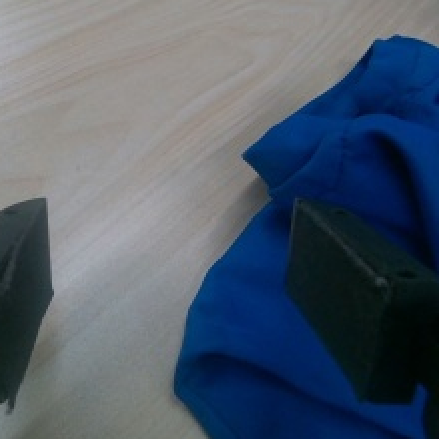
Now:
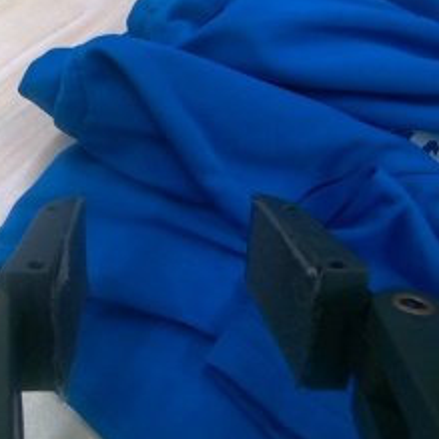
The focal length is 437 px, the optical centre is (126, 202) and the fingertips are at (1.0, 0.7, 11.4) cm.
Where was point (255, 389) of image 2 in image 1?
out of view
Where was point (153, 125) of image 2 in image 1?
[412, 214]
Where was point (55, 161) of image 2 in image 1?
[248, 225]
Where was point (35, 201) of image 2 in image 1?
[229, 270]
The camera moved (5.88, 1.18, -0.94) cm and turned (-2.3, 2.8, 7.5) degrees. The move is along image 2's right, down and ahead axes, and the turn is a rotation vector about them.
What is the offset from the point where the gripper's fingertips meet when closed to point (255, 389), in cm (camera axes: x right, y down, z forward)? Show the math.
In image 1: out of view, so can't triangulate
Estimated depth ≈ 10.1 cm
Right of the camera = (x − centre x) × depth / focal length = (255 − 126) × 10.1 / 437 = 3.0 cm
Down from the camera = (y − centre y) × depth / focal length = (389 − 202) × 10.1 / 437 = 4.3 cm
Offset = (right, down, depth) − fingertips = (3.0, 4.3, 10.1) − (1.0, 0.7, 11.4) = (2.0, 3.6, -1.3) cm
Would closing now pinch that exact spot? no
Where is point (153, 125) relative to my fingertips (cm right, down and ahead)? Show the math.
In image 1: (412, 214)
Lens distortion: small
With the camera's turn undone = (412, 214) rotated by (2.3, -2.8, -7.5) degrees = (381, 161)
Shift in x = 381 − 153 = 228 px
Pixels from centre = 381 − 126 = 255 px
Depth = (focal length × move right − pixels from centre × move ahead) / shift = (437 × 5.88 − 255 × (-0.94)) / 228 = (2569.56 − (-239.7)) / 228 = 2809.26 / 228 = 12.3 cm
Right of the camera = (x − centre x) × depth / focal length = (153 − 126) × 12.3 / 437 = 0.8 cm
Down from the camera = (y − centre y) × depth / focal length = (125 − 202) × 12.3 / 437 = -2.2 cm
Offset = (right, down, depth) − fingertips = (0.8, -2.2, 12.3) − (1.0, 0.7, 11.4) = (-0.2, -2.9, 0.9) cm
Would closing now pinch that exact spot? no
